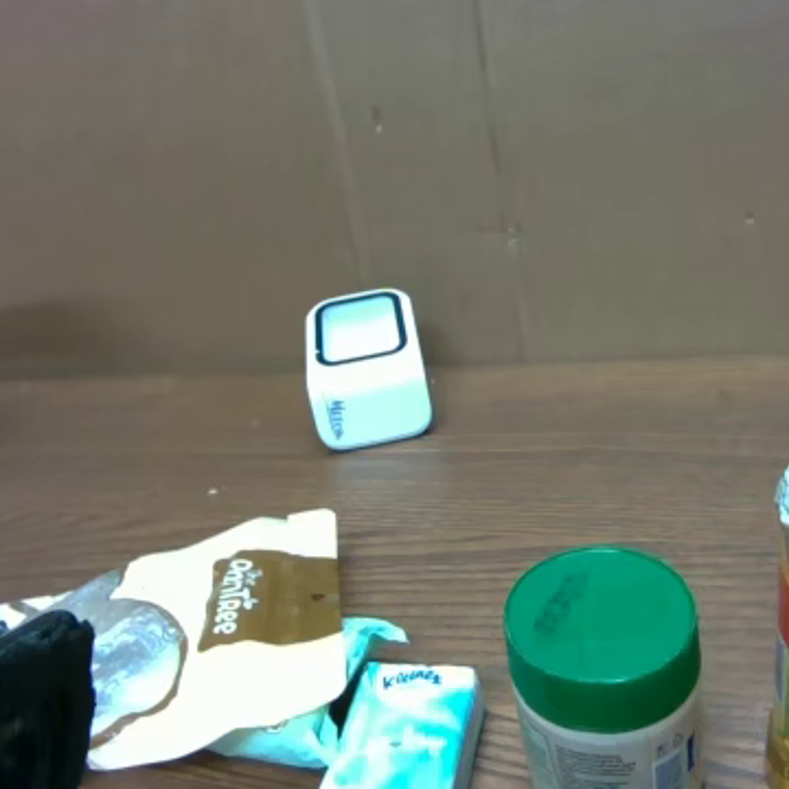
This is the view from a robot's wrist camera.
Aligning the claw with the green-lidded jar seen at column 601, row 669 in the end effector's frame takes 4.1 cm right and 9.9 cm down.
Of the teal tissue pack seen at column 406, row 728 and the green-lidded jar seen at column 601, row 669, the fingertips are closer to the green-lidded jar.
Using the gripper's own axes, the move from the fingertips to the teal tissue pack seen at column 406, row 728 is 2.5 cm left, 16.7 cm down and 12.8 cm forward.
